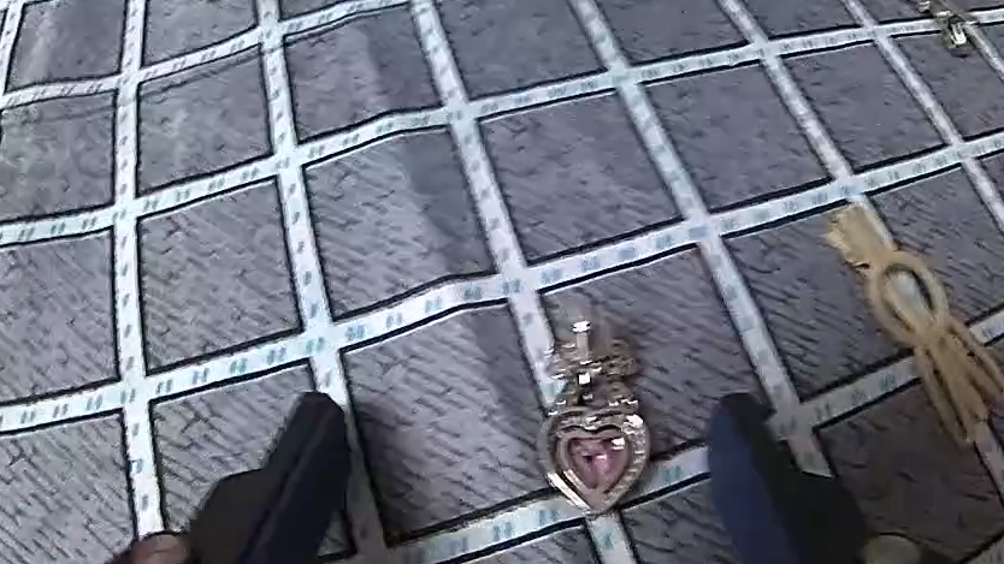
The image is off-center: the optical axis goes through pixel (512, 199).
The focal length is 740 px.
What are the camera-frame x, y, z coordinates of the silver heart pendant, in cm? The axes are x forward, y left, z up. [12.3, -1.2, -4.1]
